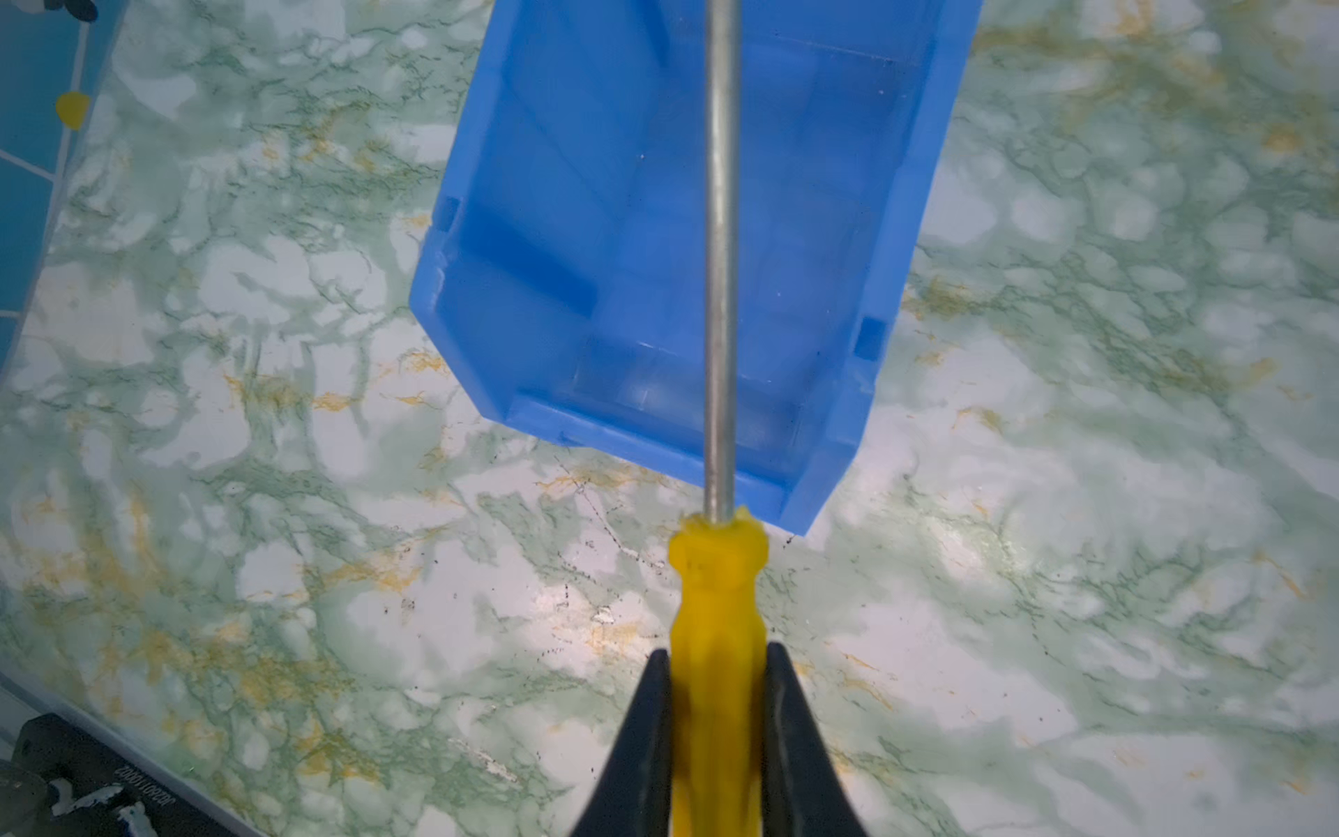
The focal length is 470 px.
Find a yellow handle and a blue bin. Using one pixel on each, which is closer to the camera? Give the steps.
Yellow handle: pixel (718, 556), depth ≈ 8.0 cm
Blue bin: pixel (555, 298), depth ≈ 22.3 cm
Compare the depths: 8.0 < 22.3
Answer: yellow handle
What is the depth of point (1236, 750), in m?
0.212
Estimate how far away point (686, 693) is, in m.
0.082
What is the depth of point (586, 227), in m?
0.231
